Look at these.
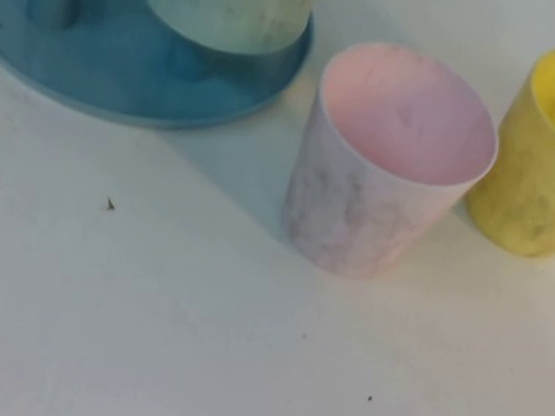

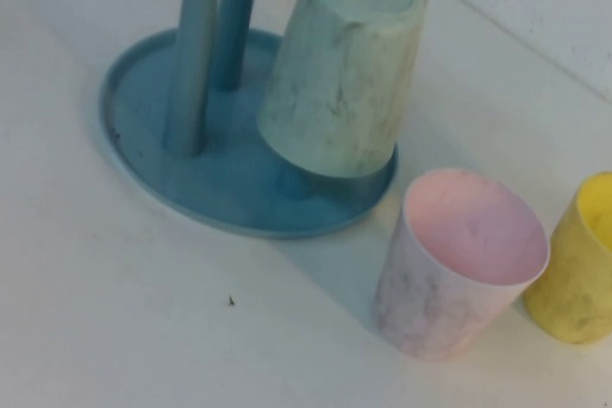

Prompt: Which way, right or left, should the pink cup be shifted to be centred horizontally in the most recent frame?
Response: left

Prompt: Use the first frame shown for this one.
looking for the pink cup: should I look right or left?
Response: right

